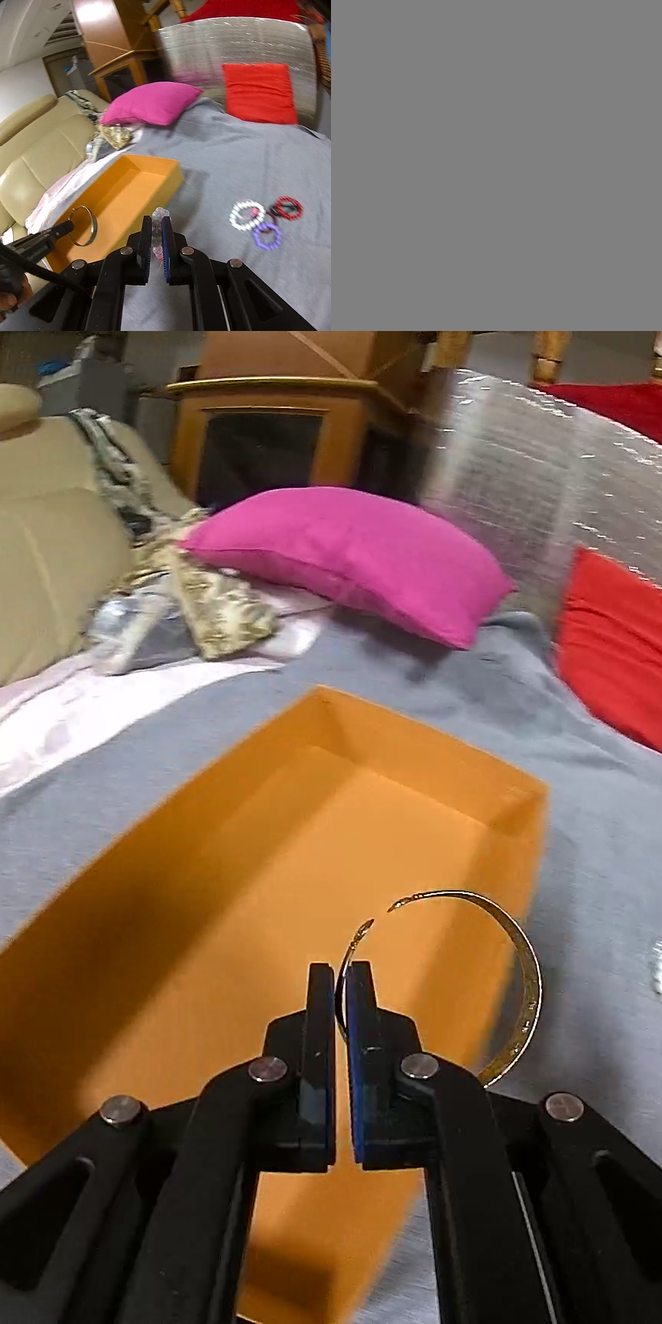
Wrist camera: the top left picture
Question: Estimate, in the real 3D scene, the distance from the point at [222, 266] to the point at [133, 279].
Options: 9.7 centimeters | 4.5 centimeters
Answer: 4.5 centimeters

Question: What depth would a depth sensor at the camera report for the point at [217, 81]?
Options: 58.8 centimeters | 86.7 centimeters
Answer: 86.7 centimeters

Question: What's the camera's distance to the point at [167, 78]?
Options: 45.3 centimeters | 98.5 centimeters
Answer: 98.5 centimeters

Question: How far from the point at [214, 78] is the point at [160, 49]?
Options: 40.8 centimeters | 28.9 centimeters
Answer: 40.8 centimeters

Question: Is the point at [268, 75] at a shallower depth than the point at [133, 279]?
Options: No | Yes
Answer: No

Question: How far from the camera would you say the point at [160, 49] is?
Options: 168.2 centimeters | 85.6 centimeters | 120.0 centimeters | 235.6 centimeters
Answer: 85.6 centimeters

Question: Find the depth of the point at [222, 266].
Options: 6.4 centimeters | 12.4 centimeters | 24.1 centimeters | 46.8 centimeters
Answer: 6.4 centimeters

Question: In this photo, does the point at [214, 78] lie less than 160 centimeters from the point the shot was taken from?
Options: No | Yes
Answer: Yes

